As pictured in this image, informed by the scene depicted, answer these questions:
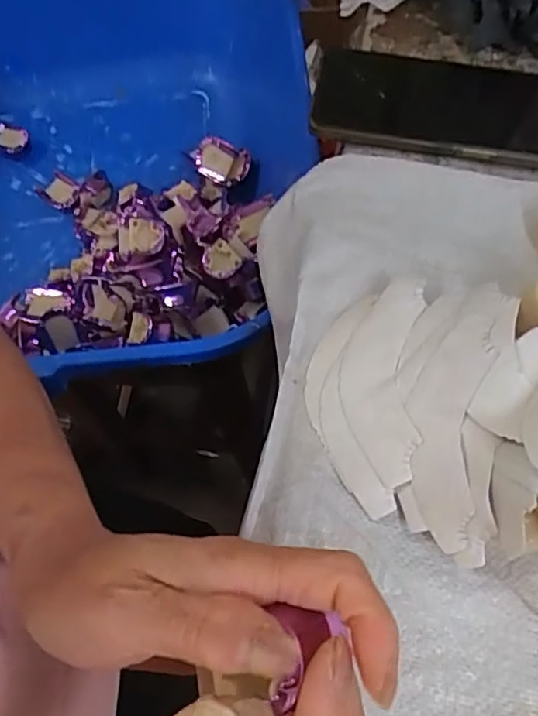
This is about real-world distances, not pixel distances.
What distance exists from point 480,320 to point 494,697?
0.18 metres

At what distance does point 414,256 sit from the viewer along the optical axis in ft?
1.21

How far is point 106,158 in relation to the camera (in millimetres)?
765

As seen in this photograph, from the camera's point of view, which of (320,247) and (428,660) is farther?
(320,247)

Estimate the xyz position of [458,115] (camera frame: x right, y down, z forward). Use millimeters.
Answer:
(137, -171, 451)

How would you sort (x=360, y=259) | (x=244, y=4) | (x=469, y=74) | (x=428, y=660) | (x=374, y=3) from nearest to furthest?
(x=428, y=660) < (x=360, y=259) < (x=469, y=74) < (x=374, y=3) < (x=244, y=4)

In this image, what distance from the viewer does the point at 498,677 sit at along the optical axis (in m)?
0.26

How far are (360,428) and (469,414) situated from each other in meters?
0.06

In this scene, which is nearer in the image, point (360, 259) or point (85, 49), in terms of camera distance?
point (360, 259)

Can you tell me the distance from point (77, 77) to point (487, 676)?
819mm

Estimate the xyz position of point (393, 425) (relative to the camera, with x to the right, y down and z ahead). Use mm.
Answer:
(65, 36, 303)

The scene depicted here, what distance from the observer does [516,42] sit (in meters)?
0.46

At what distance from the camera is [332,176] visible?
40.6cm

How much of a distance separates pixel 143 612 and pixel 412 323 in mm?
214

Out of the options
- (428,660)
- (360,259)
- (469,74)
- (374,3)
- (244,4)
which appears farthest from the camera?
(244,4)

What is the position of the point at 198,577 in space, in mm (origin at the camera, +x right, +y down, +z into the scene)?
(-21, 67, 172)

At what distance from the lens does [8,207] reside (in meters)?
0.75

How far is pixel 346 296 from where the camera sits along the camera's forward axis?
1.167 ft

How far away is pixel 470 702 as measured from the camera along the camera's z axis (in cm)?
25.5

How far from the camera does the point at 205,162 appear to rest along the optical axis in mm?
687

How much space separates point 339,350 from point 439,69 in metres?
0.23

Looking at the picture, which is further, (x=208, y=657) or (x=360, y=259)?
(x=360, y=259)

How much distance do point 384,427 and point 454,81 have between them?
0.897ft
